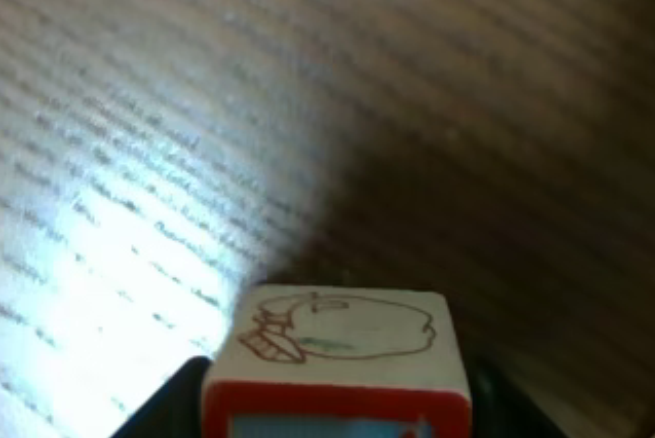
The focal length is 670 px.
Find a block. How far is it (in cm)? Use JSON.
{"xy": [335, 395], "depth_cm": 7.1}
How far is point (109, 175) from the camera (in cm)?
10.1
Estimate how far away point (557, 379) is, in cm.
10.1
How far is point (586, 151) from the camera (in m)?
0.095
